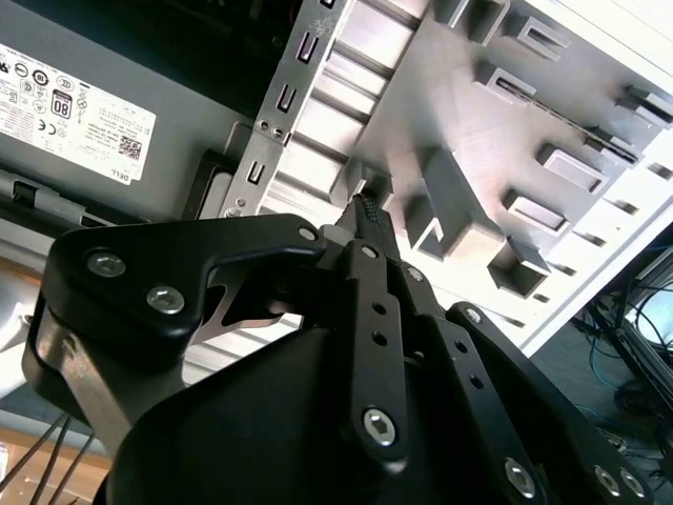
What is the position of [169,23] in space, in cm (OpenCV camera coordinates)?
(-10.8, -14.8, 27.0)

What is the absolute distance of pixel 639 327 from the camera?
136.1 centimetres

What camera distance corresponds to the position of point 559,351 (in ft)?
5.222

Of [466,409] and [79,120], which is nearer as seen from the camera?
[466,409]

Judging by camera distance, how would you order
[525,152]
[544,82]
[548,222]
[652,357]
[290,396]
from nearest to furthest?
[290,396], [544,82], [525,152], [548,222], [652,357]

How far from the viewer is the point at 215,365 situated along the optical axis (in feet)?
1.639

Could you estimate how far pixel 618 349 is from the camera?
41.65 inches

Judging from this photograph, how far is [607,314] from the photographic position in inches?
44.84

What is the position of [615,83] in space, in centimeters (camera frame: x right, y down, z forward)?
(21.8, -12.9, 32.0)

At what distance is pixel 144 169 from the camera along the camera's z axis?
0.686ft

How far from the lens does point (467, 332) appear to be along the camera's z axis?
105mm

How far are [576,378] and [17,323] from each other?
1.858 meters

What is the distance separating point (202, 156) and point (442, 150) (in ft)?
0.700

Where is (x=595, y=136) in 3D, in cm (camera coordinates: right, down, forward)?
(20.6, -9.0, 32.7)

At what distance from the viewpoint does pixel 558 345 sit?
1575 mm

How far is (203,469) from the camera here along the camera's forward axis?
56 millimetres

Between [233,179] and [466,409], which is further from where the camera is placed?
[233,179]

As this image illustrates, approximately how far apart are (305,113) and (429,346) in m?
0.287

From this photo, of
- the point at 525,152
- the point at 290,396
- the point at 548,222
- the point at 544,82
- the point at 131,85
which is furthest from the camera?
the point at 548,222

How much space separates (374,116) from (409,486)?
0.314 m

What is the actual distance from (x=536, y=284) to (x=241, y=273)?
1.138 feet

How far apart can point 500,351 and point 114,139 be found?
195 millimetres

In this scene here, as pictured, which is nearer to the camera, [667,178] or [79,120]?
[79,120]
